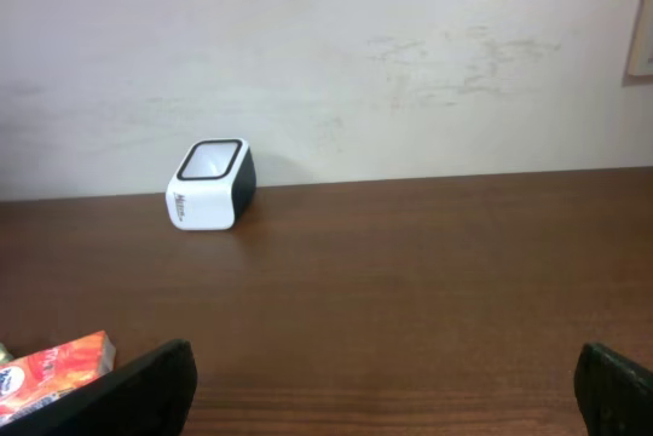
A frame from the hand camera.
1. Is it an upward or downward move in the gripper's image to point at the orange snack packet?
Direction: down.
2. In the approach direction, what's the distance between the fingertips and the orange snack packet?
136 mm along the approach axis.
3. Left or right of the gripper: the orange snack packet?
Confirmed: left.
